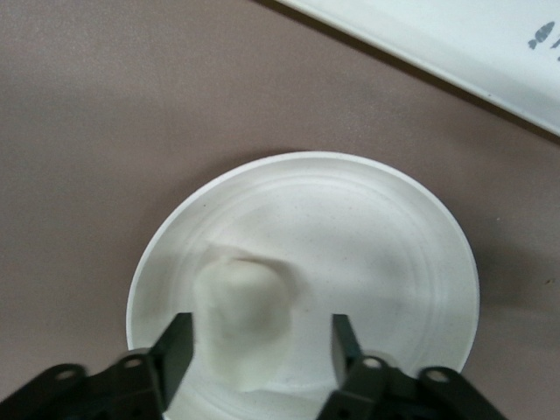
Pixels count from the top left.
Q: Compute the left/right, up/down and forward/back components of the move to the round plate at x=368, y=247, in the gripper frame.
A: right by 2.4 inches / up by 1.6 inches / forward by 1.5 inches
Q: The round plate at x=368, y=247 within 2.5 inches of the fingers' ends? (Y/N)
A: N
